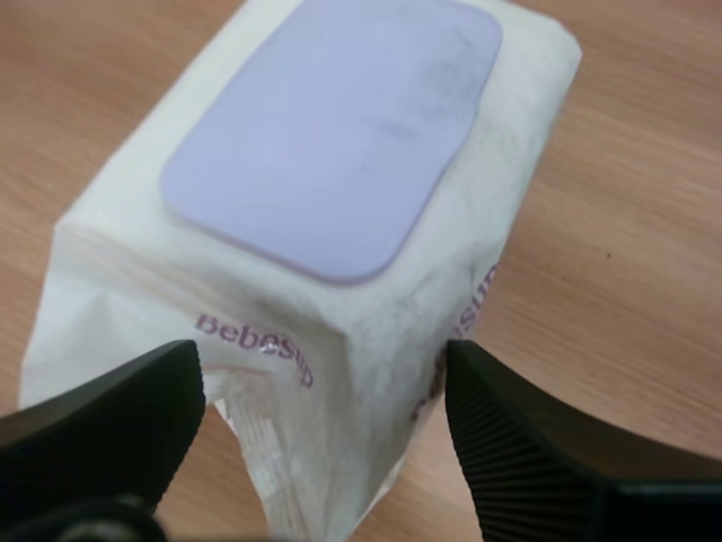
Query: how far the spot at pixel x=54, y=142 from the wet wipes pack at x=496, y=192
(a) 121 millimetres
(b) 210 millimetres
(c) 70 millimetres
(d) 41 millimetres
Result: b
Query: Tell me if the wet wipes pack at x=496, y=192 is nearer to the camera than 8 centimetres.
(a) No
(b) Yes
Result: a
